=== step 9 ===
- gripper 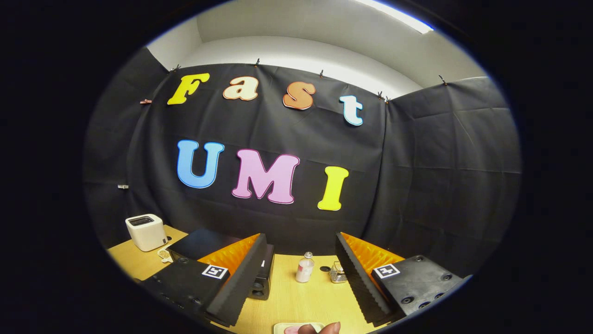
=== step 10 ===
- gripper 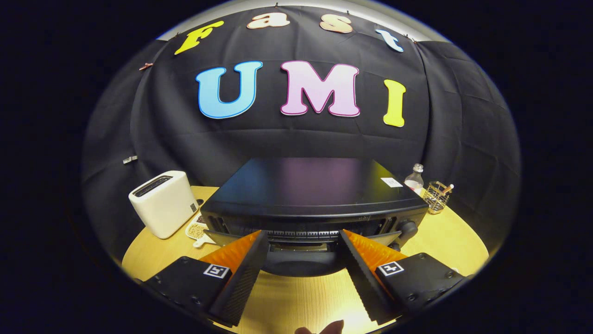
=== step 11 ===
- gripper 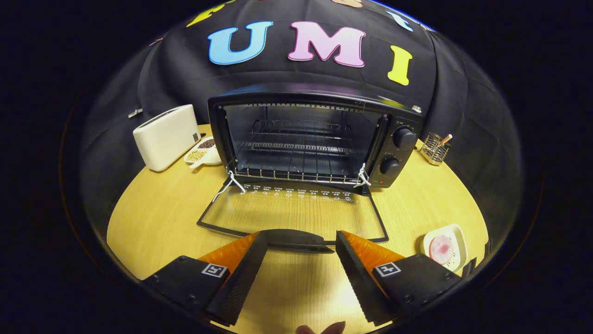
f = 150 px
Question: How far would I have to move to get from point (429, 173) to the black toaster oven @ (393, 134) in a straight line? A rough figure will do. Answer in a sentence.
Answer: Point (429, 173) and the black toaster oven @ (393, 134) are 304 millimeters apart.

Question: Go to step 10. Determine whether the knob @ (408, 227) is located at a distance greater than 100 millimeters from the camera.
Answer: Yes

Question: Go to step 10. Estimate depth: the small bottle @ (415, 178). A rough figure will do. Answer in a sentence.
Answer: The distance between the lens and the small bottle @ (415, 178) is 351 millimeters.

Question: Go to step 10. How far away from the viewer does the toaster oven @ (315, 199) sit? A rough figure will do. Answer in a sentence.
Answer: The toaster oven @ (315, 199) lies at roughly 200 millimeters from the camera.

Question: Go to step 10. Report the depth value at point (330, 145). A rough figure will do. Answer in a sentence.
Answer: The distance between the lens and point (330, 145) is 695 millimeters.

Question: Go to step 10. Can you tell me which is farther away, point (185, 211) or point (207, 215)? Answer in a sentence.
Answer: From the camera's viewpoint, the farther of point (185, 211) and point (207, 215) is point (185, 211).

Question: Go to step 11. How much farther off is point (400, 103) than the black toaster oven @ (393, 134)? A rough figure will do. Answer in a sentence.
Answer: With the black toaster oven @ (393, 134) set to zero depth, point (400, 103) sits at 451 millimeters.

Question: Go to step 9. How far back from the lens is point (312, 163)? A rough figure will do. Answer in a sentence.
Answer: From the lens, point (312, 163) is about 919 millimeters away.

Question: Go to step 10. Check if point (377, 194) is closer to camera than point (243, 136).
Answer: Yes

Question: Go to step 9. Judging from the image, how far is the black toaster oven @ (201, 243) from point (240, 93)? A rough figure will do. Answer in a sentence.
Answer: The distance separating the black toaster oven @ (201, 243) and point (240, 93) is roughly 1003 millimeters.

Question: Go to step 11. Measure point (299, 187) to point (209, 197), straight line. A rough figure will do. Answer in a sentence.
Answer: The Euclidean distance from point (299, 187) to point (209, 197) measures 191 millimeters.

